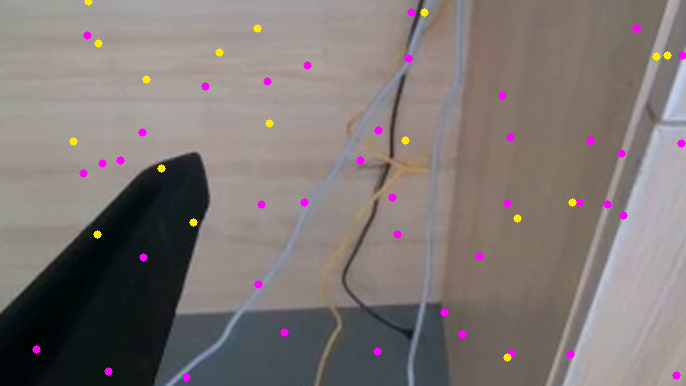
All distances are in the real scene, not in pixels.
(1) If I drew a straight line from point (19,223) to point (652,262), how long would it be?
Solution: 88.3 cm.
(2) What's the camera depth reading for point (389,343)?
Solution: 112.9 cm.
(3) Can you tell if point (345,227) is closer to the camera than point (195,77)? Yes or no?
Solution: No.
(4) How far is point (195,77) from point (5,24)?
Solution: 19.3 cm.
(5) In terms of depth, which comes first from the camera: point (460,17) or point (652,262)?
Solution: Point (652,262).
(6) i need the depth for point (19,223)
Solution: 107.0 cm.
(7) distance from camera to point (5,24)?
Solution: 85.6 cm.
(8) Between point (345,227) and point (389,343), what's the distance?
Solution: 19.7 cm.
